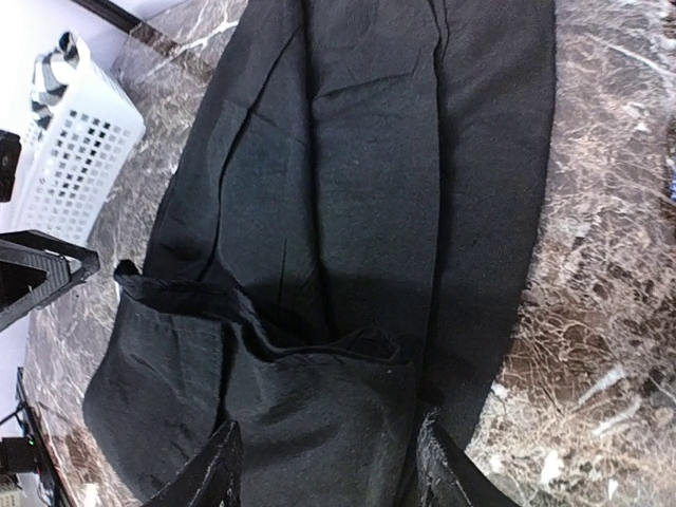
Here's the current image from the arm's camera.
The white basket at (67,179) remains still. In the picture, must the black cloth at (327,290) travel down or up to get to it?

up

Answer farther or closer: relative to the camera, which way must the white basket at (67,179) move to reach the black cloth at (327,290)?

closer

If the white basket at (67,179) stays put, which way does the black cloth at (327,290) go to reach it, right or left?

left

